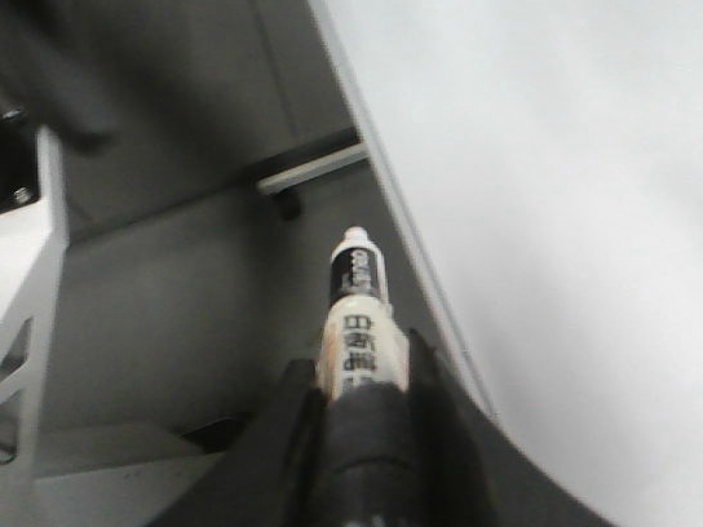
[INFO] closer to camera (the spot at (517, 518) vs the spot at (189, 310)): The spot at (517, 518).
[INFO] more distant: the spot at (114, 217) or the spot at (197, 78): The spot at (114, 217).
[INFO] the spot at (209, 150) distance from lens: 117.3 centimetres.
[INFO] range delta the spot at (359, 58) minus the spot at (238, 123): -58.0 centimetres.
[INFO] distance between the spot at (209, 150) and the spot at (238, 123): 8.9 centimetres.
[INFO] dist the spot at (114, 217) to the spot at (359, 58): 90.7 centimetres.
